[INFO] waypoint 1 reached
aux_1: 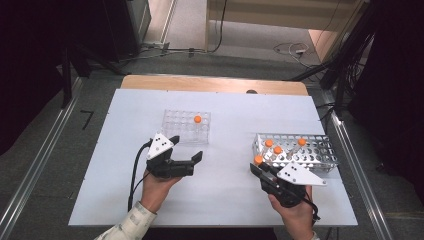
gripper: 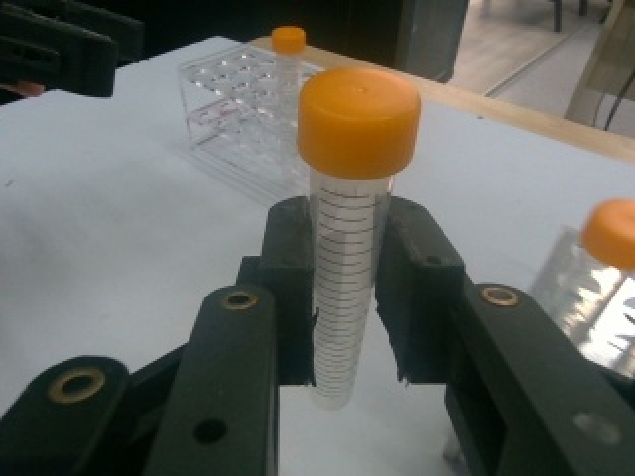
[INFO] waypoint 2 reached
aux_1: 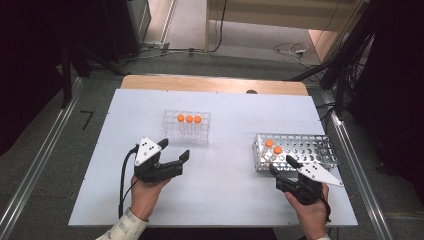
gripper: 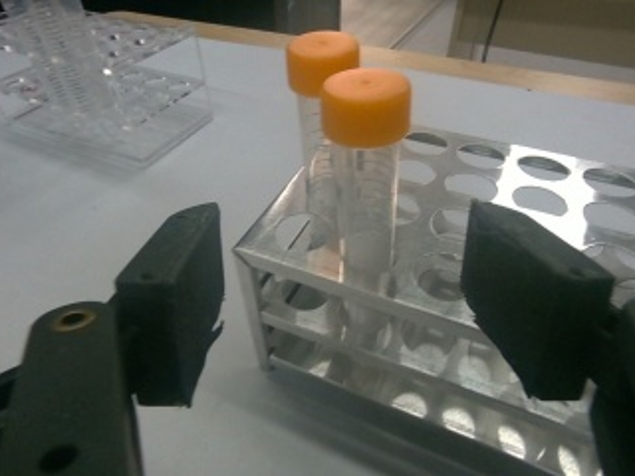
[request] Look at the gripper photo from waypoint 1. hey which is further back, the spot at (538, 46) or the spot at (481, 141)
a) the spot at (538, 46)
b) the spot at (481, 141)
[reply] a
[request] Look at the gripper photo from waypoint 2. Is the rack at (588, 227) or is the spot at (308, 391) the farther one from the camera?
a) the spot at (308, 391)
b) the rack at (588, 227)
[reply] a
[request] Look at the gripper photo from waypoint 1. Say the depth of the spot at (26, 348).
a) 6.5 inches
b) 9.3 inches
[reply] b
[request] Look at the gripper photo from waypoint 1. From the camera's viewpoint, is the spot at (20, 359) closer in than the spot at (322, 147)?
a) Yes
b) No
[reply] b
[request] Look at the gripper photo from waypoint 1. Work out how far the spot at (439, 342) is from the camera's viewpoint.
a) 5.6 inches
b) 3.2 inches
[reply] b
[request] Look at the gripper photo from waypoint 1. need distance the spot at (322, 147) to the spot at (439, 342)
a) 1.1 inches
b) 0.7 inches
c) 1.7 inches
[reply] c
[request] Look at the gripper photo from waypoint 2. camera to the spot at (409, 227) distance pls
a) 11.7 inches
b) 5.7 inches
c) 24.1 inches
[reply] b
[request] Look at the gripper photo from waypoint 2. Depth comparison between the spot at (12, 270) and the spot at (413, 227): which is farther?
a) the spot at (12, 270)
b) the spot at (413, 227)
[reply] a
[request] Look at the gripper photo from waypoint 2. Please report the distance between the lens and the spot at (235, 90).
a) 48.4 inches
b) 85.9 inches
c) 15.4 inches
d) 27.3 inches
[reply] c
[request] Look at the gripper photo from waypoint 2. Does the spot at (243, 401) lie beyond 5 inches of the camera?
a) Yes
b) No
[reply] a
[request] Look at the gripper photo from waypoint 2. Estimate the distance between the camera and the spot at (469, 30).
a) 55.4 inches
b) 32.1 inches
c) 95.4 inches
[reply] a
